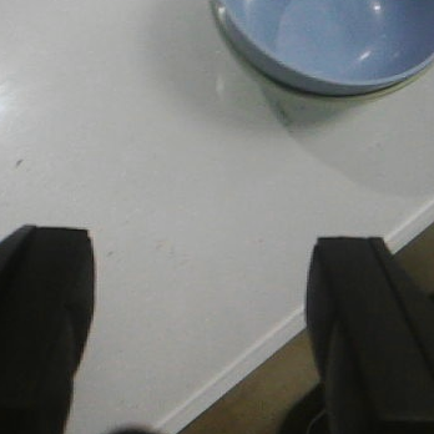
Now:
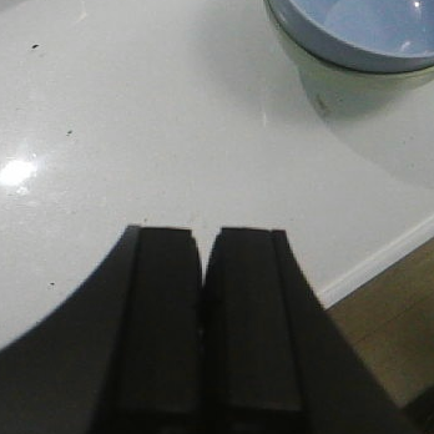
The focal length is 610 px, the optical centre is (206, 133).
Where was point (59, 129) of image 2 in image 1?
[7, 158]
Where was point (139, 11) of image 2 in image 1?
[81, 15]
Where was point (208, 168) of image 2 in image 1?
[169, 192]
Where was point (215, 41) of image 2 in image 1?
[166, 46]
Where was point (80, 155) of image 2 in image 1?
[33, 186]
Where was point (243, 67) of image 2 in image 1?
[198, 75]
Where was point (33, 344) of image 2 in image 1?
on the gripper
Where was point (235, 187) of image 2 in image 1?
[198, 211]
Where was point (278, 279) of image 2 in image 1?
on the gripper
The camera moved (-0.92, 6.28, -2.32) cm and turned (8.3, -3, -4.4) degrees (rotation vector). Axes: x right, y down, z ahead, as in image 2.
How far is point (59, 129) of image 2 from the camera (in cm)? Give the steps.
In image 1: (7, 158)
Lens distortion: small
With the camera's turn undone = (7, 158) rotated by (-8.3, 3, 4.4) degrees = (34, 232)
Disparity in y = 232 − 129 = 103 px
Pixels from centre = 232 − 133 = 99 px
Depth = (focal length × move down − pixels from centre × move ahead) ÷ disparity = (610 × 6.28 − 99 × (-2.32)) ÷ 103 = (3830.8 − (-229.68)) ÷ 103 = 4060.48 ÷ 103 = 39.4 cm
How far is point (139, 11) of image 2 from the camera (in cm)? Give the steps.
In image 1: (81, 15)
Lens distortion: small
With the camera's turn undone = (81, 15) rotated by (-8.3, 3, 4.4) degrees = (122, 98)
Disparity in y = 98 − 11 = 87 px
Pixels from centre = 98 − 133 = -35 px
Depth = (focal length × move down − pixels from centre × move ahead) ÷ disparity = (610 × 6.28 − (-35) × (-2.32)) ÷ 87 = (3830.8 − 81.2) ÷ 87 = 3749.6 ÷ 87 = 43.1 cm
